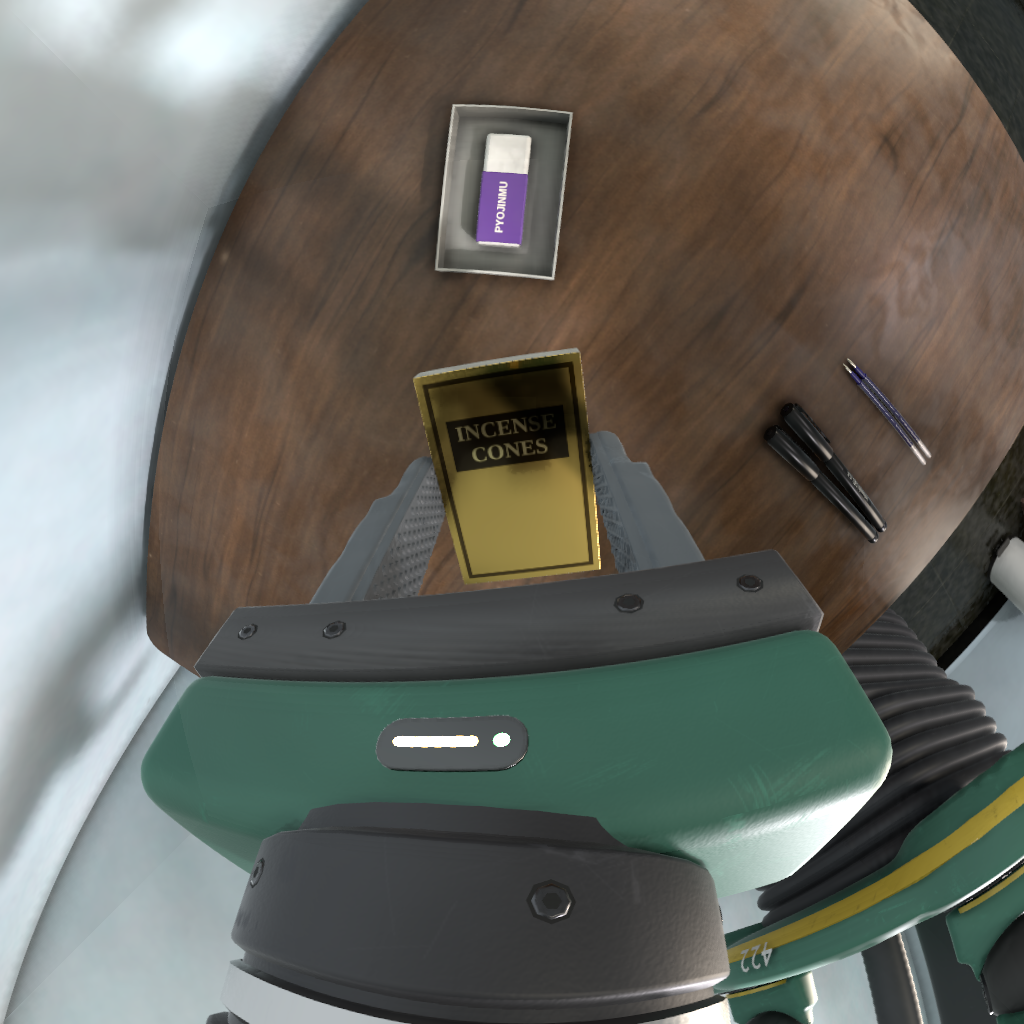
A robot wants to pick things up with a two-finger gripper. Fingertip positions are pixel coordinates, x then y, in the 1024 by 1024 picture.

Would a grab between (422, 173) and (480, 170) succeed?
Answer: Yes

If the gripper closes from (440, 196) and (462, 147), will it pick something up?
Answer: No

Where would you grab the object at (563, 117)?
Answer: [[425, 188], [472, 189]]

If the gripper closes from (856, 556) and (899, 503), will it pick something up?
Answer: No

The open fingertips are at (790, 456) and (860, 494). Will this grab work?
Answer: No

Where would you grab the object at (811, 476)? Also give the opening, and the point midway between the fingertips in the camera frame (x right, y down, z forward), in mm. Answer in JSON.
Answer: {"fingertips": [[813, 506], [853, 455]], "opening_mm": 47, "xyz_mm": [224, -21, 257]}

